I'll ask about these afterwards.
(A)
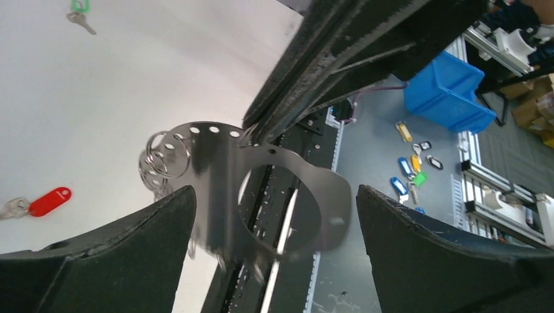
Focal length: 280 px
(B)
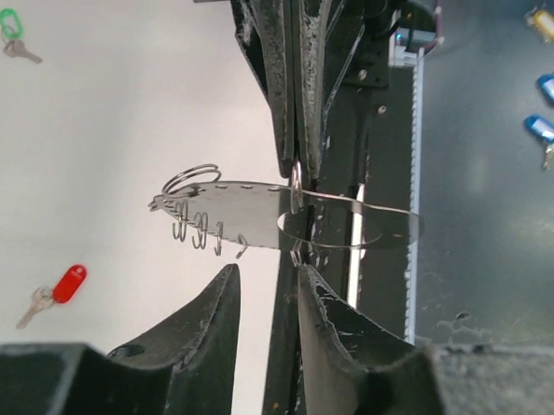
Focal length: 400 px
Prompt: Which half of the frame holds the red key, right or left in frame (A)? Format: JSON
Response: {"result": "left"}

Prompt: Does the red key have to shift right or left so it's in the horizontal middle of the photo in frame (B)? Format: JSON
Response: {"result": "right"}

